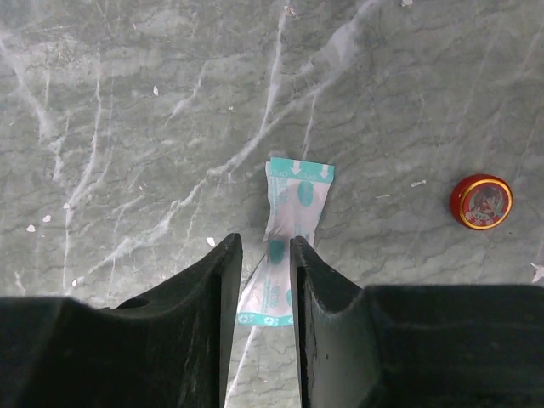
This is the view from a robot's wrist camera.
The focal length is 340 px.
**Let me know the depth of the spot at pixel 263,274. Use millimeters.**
Roughly 168 millimeters

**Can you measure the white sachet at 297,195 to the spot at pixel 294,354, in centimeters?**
Roughly 9.0 centimeters

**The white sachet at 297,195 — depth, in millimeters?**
Roughly 158 millimeters

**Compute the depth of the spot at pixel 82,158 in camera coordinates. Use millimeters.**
Roughly 159 millimeters

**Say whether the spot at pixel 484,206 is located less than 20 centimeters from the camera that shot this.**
Yes

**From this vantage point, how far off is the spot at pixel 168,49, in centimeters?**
Roughly 14.5 centimeters

